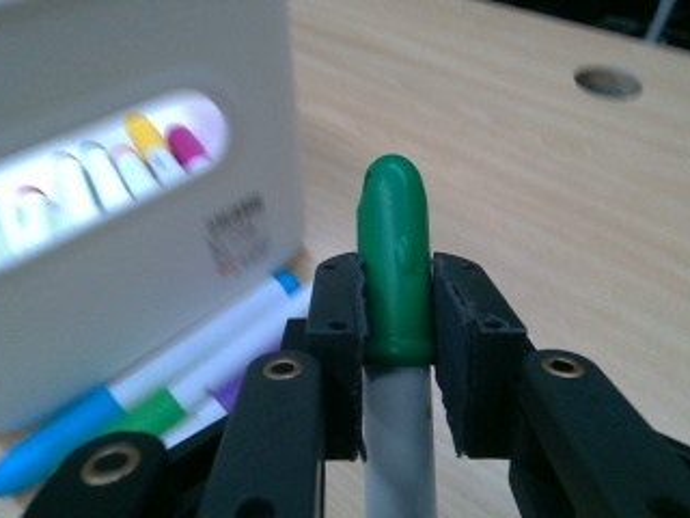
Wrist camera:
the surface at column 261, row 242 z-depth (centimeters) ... 20
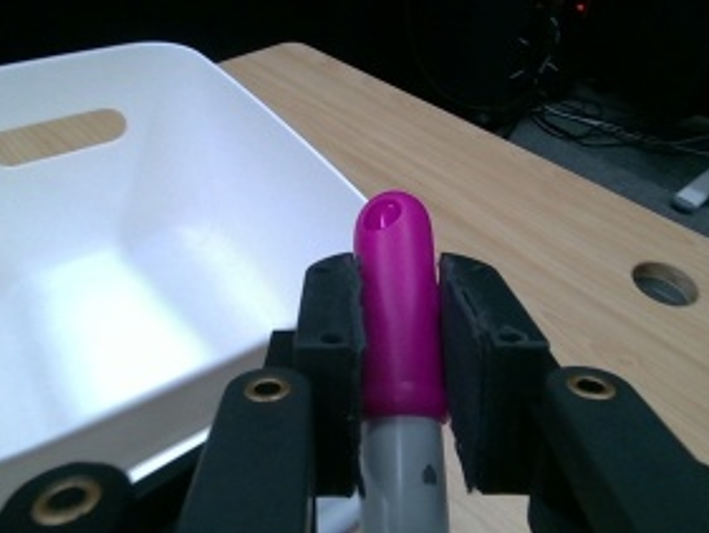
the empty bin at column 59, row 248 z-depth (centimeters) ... 38
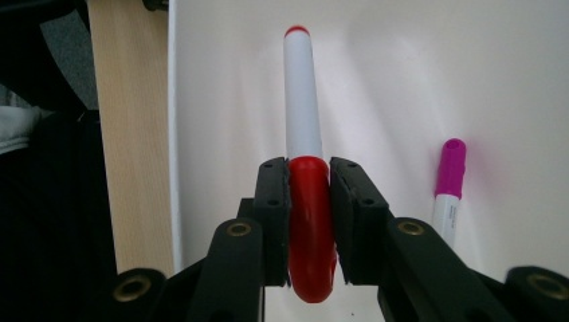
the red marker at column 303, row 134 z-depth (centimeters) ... 11
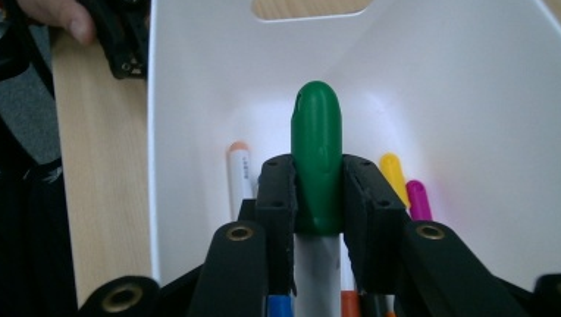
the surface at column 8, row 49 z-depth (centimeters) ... 30
